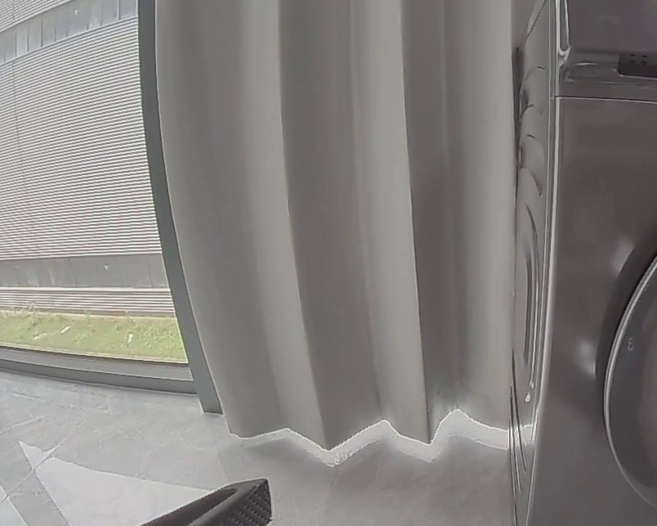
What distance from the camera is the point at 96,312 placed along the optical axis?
4.976 ft

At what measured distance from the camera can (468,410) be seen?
2.938 feet

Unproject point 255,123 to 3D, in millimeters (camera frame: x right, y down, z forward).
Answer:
(-144, -257, 801)

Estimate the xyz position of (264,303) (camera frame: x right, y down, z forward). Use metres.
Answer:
(-0.139, 0.087, 0.934)

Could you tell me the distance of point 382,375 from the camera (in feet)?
3.042

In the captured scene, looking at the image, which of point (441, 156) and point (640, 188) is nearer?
point (640, 188)

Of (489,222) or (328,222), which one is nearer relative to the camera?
(489,222)

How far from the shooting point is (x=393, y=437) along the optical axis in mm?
971

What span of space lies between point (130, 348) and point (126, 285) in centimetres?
24.6

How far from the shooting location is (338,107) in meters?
0.771

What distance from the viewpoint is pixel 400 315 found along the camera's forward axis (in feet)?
2.701

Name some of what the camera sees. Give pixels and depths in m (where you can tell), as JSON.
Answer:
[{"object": "pale pleated curtain", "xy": [362, 52], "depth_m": 0.724}, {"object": "tall window", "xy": [33, 52]}]

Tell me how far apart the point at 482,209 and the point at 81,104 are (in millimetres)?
1148

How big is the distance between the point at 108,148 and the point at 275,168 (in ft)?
2.257

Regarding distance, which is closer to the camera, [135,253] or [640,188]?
[640,188]

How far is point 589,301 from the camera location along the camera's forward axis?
0.339 metres

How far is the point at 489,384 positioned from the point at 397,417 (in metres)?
0.230

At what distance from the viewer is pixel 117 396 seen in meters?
1.316
